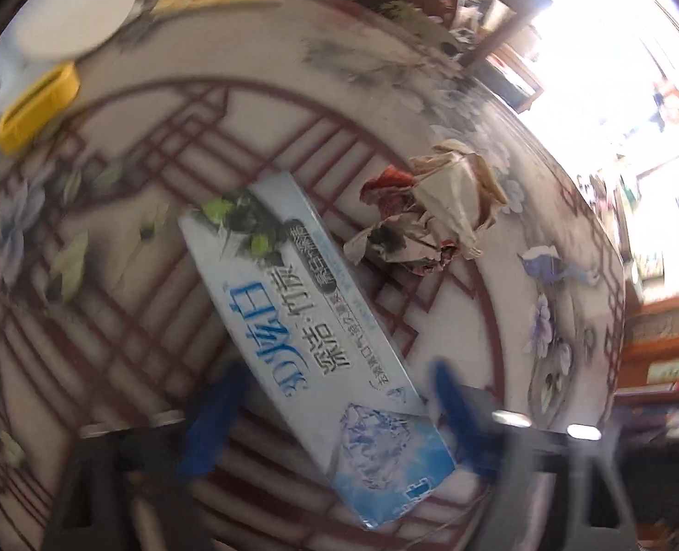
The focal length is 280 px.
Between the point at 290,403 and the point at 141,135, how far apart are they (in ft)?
0.55

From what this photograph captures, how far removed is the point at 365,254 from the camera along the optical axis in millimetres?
142

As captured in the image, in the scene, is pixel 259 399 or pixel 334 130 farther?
pixel 334 130

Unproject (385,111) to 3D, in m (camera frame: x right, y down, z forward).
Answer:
(0.033, -0.120, 0.181)

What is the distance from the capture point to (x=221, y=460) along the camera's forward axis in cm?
9.7

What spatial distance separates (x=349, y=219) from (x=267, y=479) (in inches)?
5.29

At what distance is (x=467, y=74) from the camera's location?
0.26 m

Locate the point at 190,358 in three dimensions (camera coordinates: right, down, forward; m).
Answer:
(-0.064, 0.035, 0.106)

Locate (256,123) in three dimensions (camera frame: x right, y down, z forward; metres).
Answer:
(-0.049, -0.091, 0.146)

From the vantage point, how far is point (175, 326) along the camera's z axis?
0.11 metres

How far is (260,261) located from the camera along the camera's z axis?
0.289ft

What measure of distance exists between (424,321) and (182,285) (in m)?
0.12

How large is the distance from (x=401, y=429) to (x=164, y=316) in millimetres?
107

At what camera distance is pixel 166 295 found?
109 mm

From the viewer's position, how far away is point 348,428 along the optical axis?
82 millimetres

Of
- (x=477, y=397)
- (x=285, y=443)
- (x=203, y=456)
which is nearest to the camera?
(x=203, y=456)

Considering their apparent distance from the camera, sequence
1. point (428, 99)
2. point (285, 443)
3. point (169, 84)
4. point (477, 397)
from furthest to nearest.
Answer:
point (428, 99)
point (169, 84)
point (285, 443)
point (477, 397)

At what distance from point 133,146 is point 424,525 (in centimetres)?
28.0

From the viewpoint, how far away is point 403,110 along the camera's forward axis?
188 millimetres

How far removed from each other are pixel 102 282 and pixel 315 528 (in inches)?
6.21

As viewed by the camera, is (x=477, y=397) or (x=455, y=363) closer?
(x=477, y=397)

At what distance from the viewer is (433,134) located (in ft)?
0.62

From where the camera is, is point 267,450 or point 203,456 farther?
point 267,450
